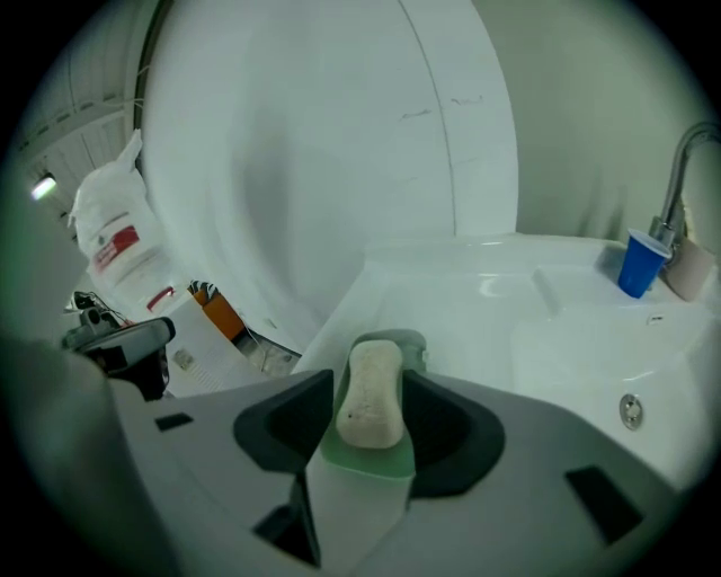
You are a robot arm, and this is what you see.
(1) The spot at pixel 257,313 — depth?
Solution: That's 96.9 centimeters.
(2) The spot at pixel 383,169 or the spot at pixel 328,185: which one is nearer the camera?
Solution: The spot at pixel 383,169, it seems.
(3) The spot at pixel 425,203 — depth?
Solution: About 24.5 centimeters from the camera.
(4) The spot at pixel 472,249 is how far from the spot at pixel 257,313?
Solution: Around 114.1 centimeters, point to point.
(5) Estimate the distance that separates the spot at pixel 305,138 and the spot at pixel 328,185.
Solution: About 10.6 centimeters.
